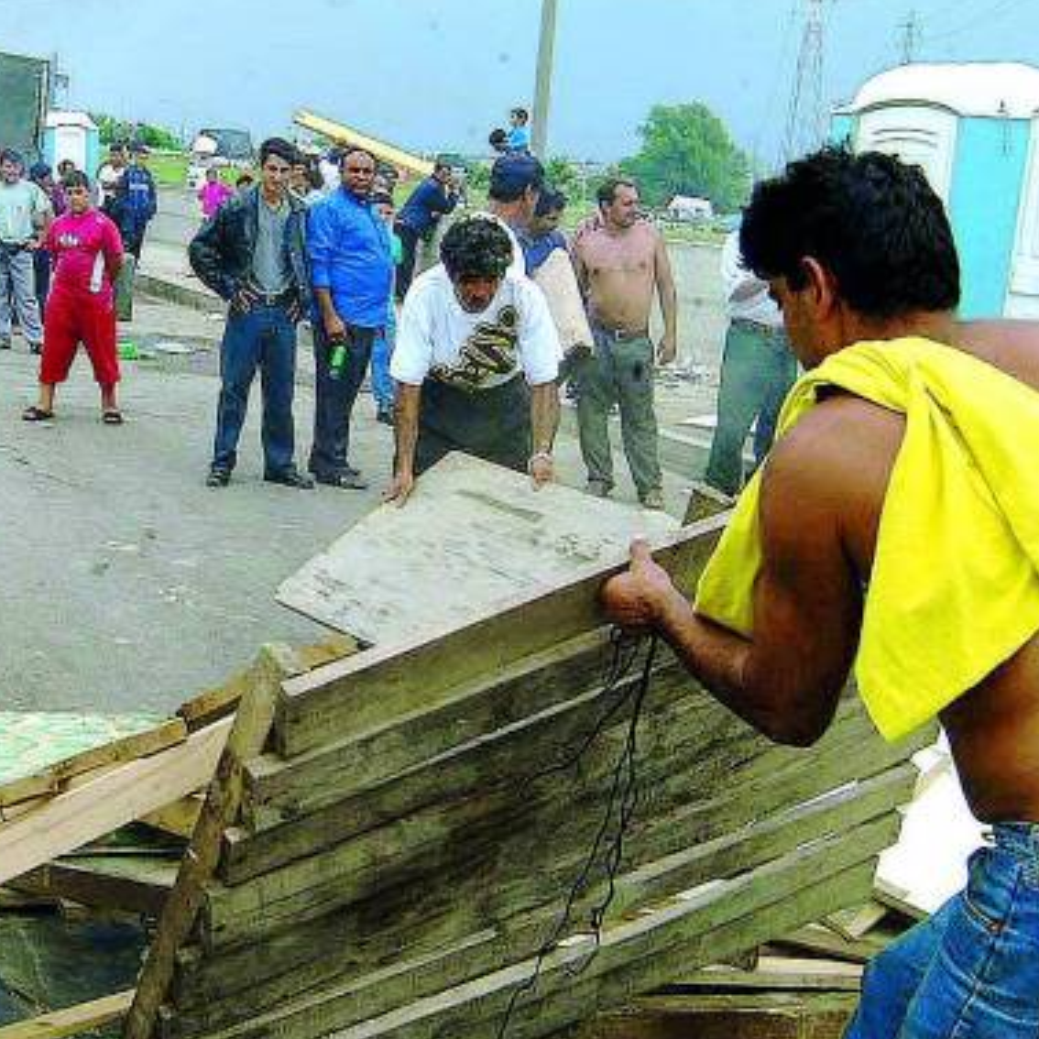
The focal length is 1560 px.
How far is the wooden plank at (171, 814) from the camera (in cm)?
320.7
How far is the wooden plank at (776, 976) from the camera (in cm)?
312.3
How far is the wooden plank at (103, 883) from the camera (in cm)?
322.2
